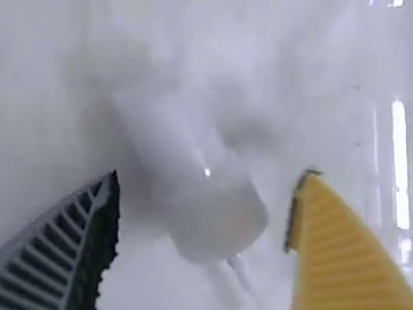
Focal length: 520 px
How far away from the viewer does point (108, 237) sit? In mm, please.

111

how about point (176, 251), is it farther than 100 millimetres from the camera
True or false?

true

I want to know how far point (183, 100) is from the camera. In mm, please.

135

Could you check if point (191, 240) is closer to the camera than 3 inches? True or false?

false

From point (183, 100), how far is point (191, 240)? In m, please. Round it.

0.04

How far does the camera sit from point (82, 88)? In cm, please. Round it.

13

